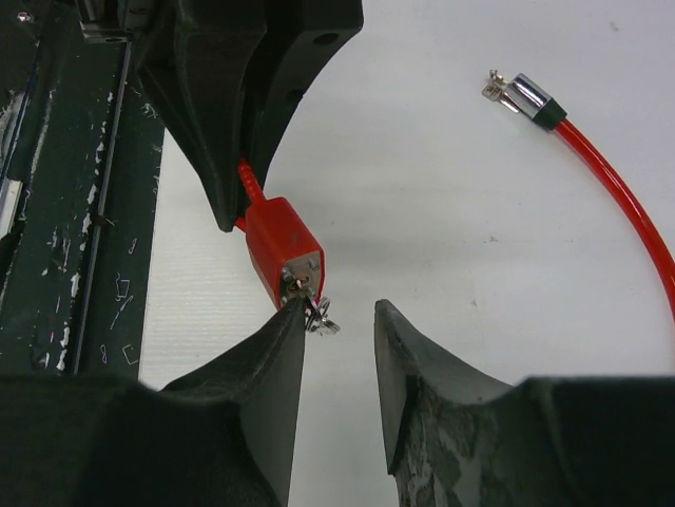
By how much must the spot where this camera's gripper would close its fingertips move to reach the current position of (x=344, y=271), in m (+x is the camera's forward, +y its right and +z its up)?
(0.159, 0.003, 0.008)

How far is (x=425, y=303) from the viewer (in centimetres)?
31.0

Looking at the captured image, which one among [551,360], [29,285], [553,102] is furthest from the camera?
[553,102]

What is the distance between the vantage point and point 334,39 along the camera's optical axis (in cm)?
12.1

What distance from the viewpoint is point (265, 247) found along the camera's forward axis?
0.143m

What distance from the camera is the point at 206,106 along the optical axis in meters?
0.133

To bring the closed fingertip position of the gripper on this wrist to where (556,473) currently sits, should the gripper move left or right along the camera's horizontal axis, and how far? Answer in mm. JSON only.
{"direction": "right", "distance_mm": 17}

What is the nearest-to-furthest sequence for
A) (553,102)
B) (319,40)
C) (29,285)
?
(319,40)
(29,285)
(553,102)

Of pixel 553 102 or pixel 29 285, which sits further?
pixel 553 102

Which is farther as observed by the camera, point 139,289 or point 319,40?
point 139,289

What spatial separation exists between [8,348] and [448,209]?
0.324 m

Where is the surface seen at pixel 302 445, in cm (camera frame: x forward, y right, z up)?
(25.8, -2.5, -11.7)

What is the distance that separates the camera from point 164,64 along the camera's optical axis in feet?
0.505

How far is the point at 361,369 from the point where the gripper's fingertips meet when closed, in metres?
0.146

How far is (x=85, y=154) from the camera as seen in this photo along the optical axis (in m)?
0.310

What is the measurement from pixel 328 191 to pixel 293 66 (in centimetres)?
20.4

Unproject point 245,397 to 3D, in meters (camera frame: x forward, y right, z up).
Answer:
(0.064, -0.015, -0.022)

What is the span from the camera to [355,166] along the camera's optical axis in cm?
34.8

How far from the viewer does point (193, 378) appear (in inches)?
3.14

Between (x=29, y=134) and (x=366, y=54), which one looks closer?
(x=29, y=134)

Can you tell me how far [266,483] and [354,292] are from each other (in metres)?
0.229

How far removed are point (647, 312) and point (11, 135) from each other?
51.7 centimetres

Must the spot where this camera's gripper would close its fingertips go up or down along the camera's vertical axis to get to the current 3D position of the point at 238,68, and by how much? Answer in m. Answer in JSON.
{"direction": "up", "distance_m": 0.074}

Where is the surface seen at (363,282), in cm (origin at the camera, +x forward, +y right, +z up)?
(30.8, 1.6, -1.8)

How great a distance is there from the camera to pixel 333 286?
0.994 feet

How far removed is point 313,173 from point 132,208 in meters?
0.144
